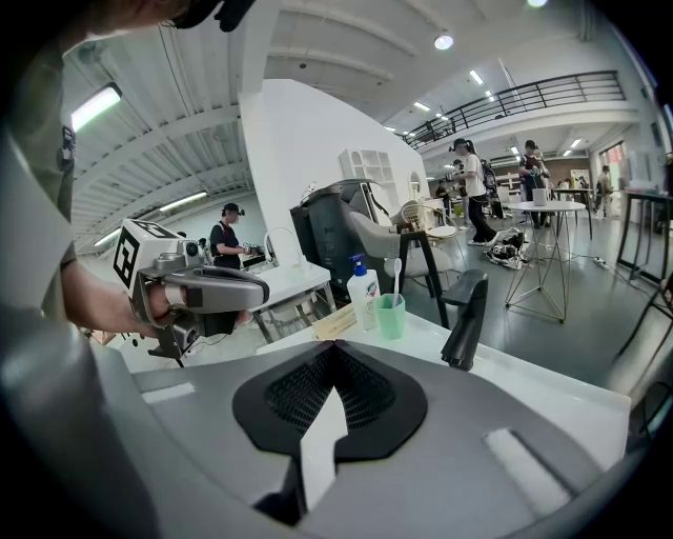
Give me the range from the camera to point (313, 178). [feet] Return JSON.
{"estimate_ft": 7}
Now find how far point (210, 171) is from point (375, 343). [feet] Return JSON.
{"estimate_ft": 13}
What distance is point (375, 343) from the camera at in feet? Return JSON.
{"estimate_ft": 1}
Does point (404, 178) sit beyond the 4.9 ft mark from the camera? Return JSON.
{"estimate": true}
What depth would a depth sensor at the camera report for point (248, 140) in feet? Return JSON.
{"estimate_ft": 4}
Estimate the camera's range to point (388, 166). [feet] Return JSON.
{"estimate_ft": 9}
